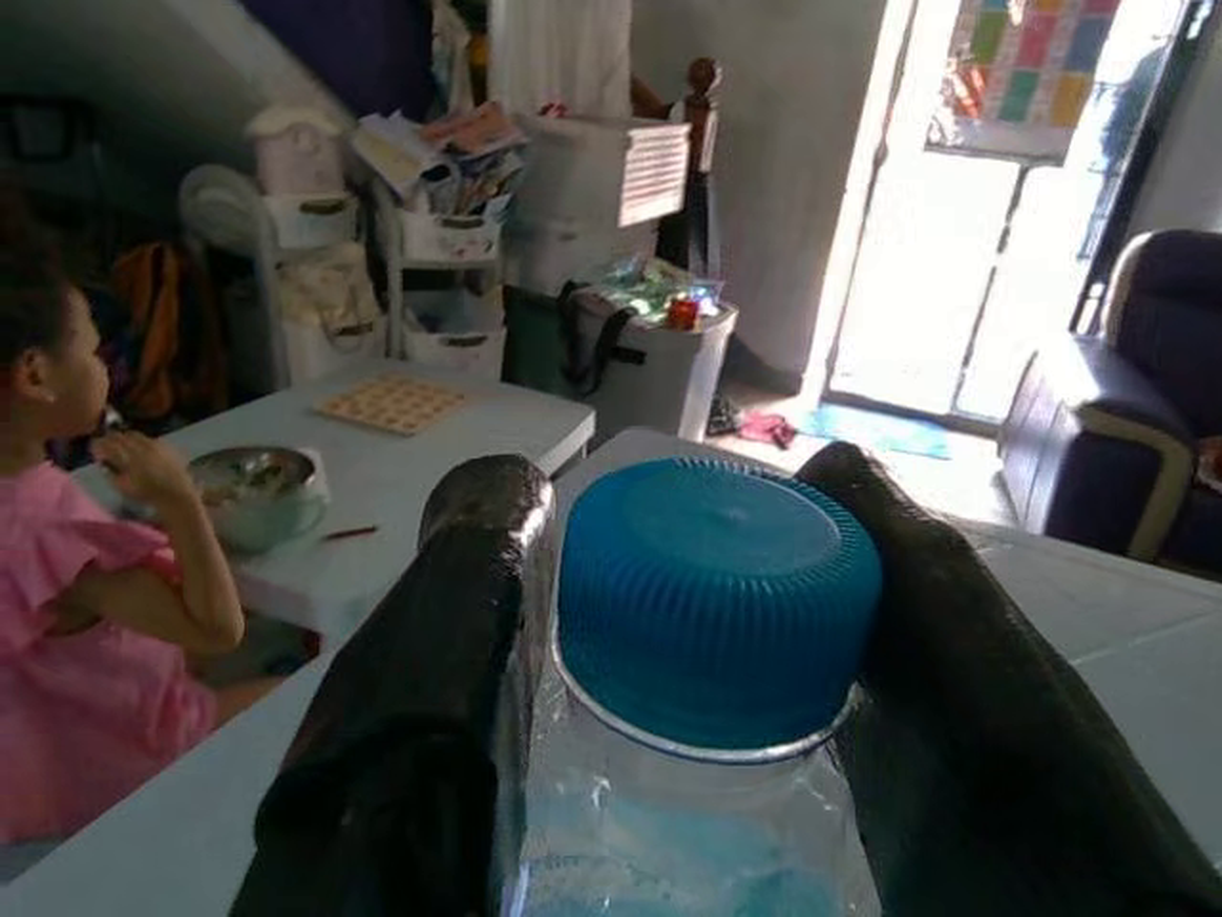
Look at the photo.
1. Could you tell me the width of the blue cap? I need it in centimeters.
2.8
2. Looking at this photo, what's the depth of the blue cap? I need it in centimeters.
6.6
